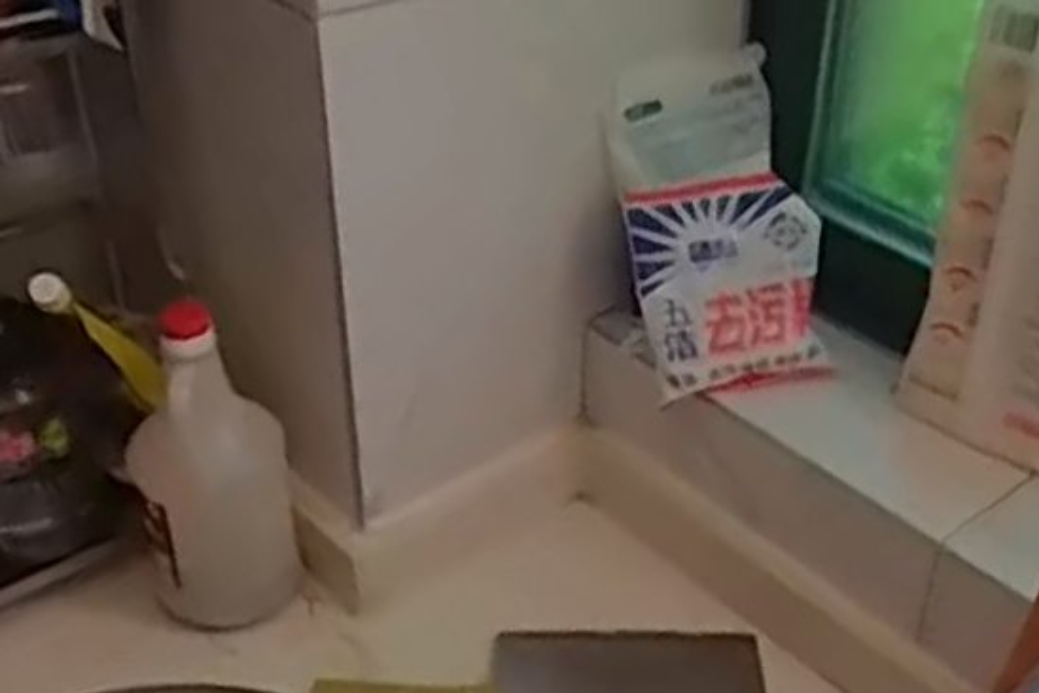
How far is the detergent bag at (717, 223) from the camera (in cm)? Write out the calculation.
Edges: (687, 55), (754, 383)
True span ≈ 22.0 cm
Span in the image = √((754 − 687)² + (383 − 55)²) = 335 px
Focal length ≈ 1350 px
Depth = focal length × true span / span in the image = 1350 × 22.0 / 335 = 88.7 cm
